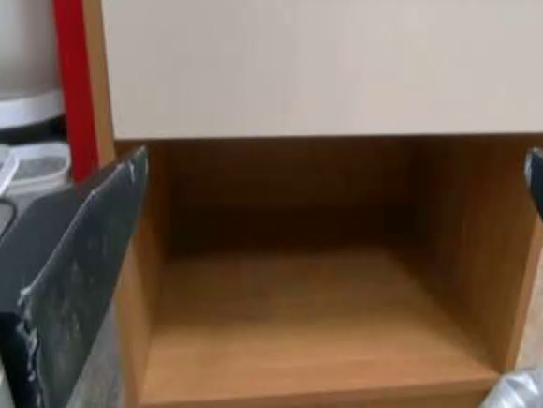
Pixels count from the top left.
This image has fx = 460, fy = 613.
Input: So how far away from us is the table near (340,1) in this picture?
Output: 32.2 centimeters
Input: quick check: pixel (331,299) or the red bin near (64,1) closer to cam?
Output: pixel (331,299)
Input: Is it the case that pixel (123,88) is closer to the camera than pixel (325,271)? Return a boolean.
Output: true
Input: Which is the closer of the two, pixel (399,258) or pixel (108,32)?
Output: pixel (108,32)
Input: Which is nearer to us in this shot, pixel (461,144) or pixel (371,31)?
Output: pixel (371,31)
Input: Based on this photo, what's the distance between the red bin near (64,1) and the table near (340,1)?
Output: 62.3 centimeters
